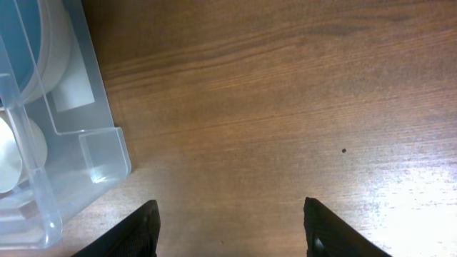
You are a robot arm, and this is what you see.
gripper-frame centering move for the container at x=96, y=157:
18.8 centimeters left and 10.4 centimeters down
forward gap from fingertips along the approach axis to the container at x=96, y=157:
20.9 centimeters
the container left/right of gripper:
left
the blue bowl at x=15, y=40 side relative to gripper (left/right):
left
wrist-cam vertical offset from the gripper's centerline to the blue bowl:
5.4 centimeters up
